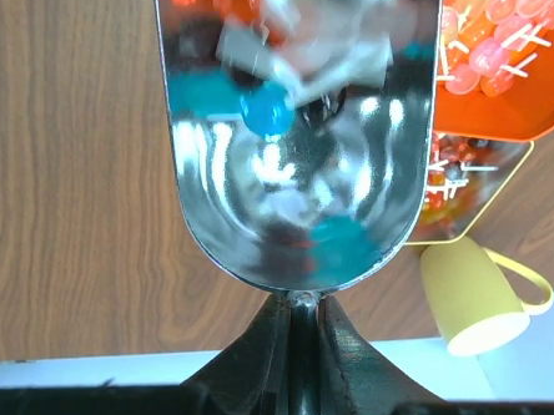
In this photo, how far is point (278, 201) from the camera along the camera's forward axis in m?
0.13

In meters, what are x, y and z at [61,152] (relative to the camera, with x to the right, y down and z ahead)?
(-0.135, -0.034, 0.320)

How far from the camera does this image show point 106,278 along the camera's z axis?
426 millimetres

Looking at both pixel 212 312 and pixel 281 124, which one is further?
pixel 212 312

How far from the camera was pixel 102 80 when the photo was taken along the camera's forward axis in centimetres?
28.9

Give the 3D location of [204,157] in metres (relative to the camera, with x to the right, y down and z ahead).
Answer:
(-0.019, -0.013, 0.130)

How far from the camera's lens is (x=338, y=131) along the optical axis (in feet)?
0.42

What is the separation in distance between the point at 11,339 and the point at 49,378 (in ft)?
0.30

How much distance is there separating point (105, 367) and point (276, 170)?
19.51 inches

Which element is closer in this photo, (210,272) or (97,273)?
(97,273)

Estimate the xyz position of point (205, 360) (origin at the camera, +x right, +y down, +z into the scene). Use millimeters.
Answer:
(-85, 184, 582)

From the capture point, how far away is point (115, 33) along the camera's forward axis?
0.886 ft

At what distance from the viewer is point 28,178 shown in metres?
0.33

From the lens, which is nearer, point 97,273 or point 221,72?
point 221,72

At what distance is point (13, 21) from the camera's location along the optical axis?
25.6 cm

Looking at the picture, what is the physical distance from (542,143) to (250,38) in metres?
0.38

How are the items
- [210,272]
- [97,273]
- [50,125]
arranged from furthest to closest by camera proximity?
[210,272] > [97,273] > [50,125]

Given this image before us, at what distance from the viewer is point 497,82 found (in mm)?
338

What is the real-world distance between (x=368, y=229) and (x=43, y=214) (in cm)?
29.4

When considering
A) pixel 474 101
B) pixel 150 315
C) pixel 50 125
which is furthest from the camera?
pixel 150 315

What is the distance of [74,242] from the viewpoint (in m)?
0.38

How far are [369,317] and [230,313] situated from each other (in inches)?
7.28

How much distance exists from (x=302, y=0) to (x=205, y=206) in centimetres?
5.7
